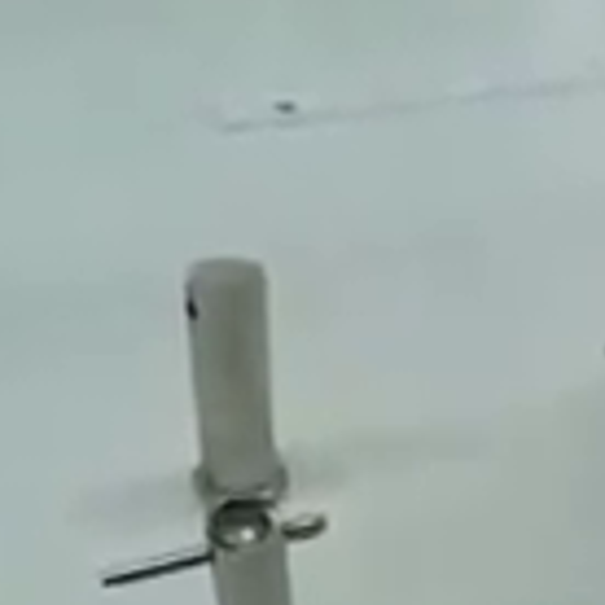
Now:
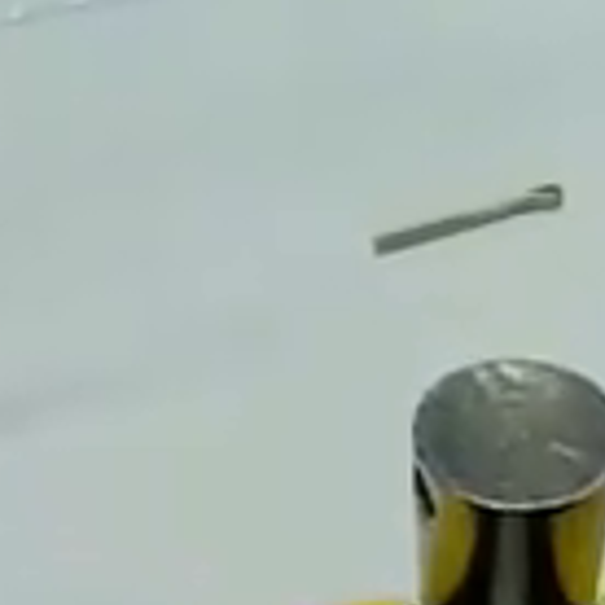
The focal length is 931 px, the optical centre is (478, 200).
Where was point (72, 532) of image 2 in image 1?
[450, 534]
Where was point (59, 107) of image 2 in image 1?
[312, 216]
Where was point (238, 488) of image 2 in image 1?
[559, 506]
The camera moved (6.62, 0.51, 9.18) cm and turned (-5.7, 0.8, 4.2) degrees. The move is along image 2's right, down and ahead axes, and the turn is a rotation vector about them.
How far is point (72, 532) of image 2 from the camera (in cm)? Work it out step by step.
Same point in image 1: (450, 534)
Lens distortion: too large to triangulate
Estimated depth ≈ 14.4 cm
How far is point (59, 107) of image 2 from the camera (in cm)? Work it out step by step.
Same point in image 1: (312, 216)
Lens distortion: too large to triangulate
Estimated depth ≈ 29.0 cm
